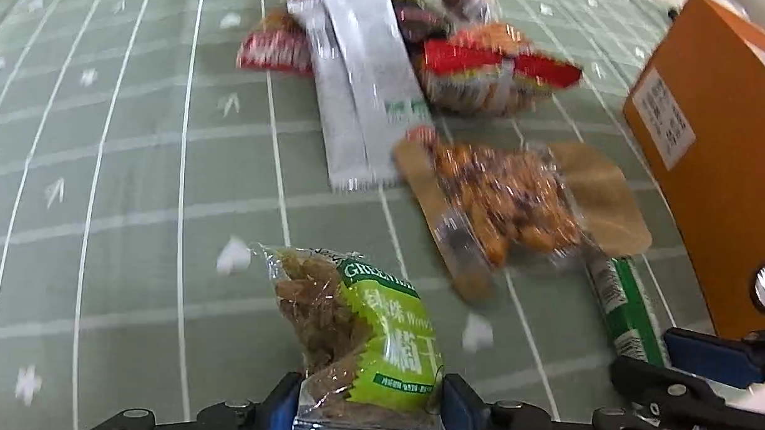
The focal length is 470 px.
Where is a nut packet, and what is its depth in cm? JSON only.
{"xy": [360, 321], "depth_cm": 13.1}
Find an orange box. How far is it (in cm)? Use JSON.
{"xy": [759, 155], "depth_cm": 18.2}
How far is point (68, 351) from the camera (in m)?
0.158
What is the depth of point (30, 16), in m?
0.271
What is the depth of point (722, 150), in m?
0.209
